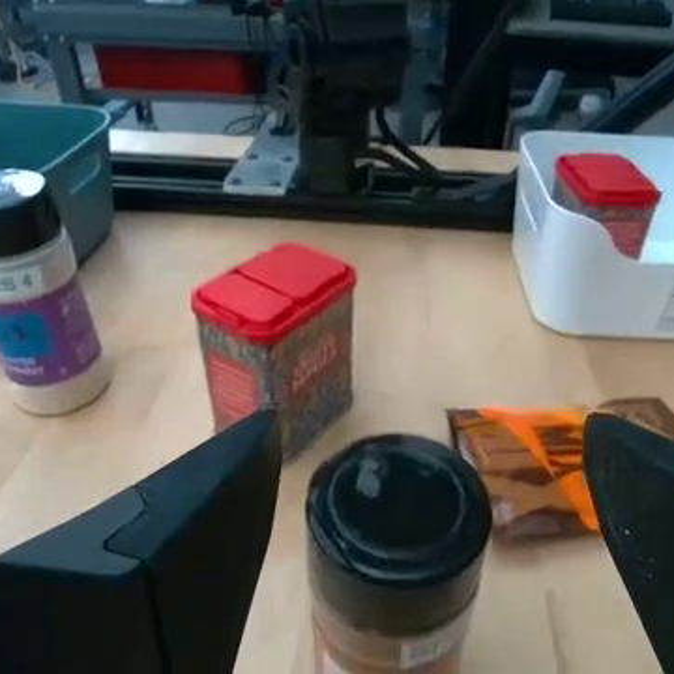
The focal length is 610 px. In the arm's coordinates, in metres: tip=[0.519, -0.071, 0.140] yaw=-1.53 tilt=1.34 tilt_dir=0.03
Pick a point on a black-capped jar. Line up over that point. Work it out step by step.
Black-capped jar: at (395, 534)
Going straight down, the gripper lands at: (418, 570)
Gap right in the picture ≈ -0.005 m
Gap up in the picture ≈ 0.008 m
Picture right, in the arm's axes = (cos(yaw), sin(yaw)) = (cos(-1.53), sin(-1.53)) = (0.041, -0.999)
Picture up, in the arm's axes = (-sin(yaw), cos(yaw)) = (0.999, 0.041)
Move = gap right × picture right + gap up × picture up = -0.005 × (0.041, -0.999) + 0.008 × (0.999, 0.041) = (0.008, 0.005) m
New position = tip + move = (0.519, -0.071) + (0.008, 0.005) = (0.527, -0.066) m
Distance to move = √(0.008² + 0.005²) = 0.009 m
Lined up before moving (within 0.02 m)? 0.009 < 0.02, so yes
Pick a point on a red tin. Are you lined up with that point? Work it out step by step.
Red tin: at (274, 347)
Going straight down, the gripper lands at: (418, 570)
Gap right in the picture ≈ -0.048 m
Gap up in the picture ≈ 0.119 m
Picture right, in the arm's axes = (cos(yaw), sin(yaw)) = (cos(-1.53), sin(-1.53)) = (0.041, -0.999)
Picture up, in the arm's axes = (-sin(yaw), cos(yaw)) = (0.999, 0.041)
Move = gap right × picture right + gap up × picture up = -0.048 × (0.041, -0.999) + 0.119 × (0.999, 0.041) = (0.117, 0.053) m
New position = tip + move = (0.519, -0.071) + (0.117, 0.053) = (0.636, -0.018) m
Distance to move = √(0.117² + 0.053²) = 0.128 m
Lined up (within 0.02 m)? 0.128 ≥ 0.02, so no
